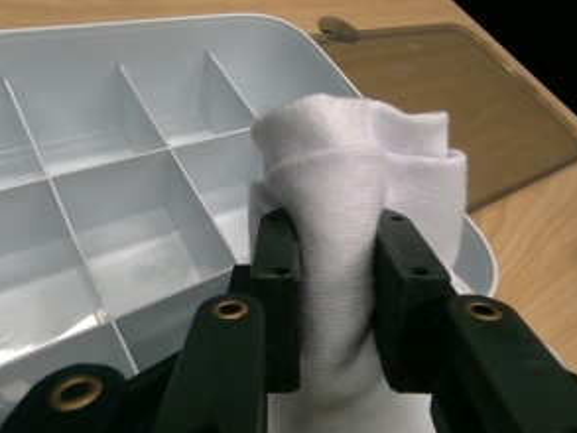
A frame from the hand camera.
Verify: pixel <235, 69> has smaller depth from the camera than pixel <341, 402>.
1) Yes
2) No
2) No
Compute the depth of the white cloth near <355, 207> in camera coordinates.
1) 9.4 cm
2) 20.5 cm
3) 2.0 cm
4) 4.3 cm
1) 9.4 cm
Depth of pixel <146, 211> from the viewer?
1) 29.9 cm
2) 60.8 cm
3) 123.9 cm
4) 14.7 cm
1) 29.9 cm
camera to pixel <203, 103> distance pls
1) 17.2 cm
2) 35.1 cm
2) 35.1 cm
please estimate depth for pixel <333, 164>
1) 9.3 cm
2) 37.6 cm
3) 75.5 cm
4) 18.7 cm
1) 9.3 cm
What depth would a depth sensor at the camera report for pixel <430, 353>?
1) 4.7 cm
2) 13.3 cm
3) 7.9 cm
3) 7.9 cm
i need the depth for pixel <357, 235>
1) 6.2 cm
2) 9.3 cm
2) 9.3 cm
